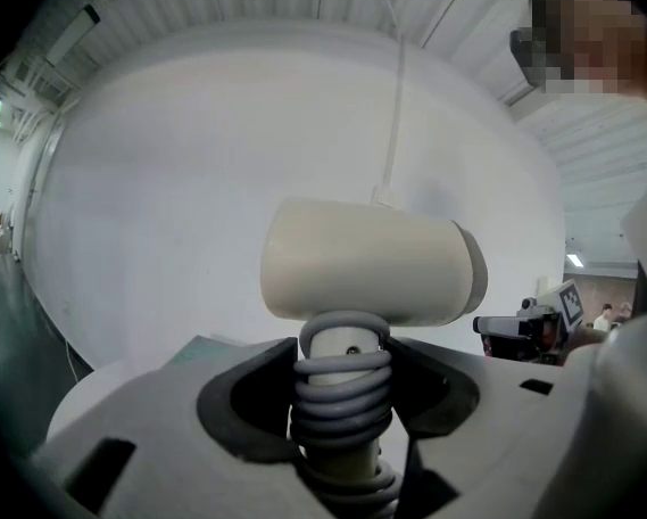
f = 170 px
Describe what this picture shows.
A wide-angle view from a gripper shows a pale cylindrical object on a stem wrapped in a coiled grey cord, held between dark-tipped jaws in front of a white wall.
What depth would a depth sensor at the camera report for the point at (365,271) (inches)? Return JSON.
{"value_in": 3}
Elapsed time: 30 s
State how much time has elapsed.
30 seconds have elapsed.
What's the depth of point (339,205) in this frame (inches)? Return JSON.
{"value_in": 4}
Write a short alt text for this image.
A gripper holds a cream-coloured device with a coiled grey cord near a white wall.
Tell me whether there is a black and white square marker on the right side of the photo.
Yes, there is.
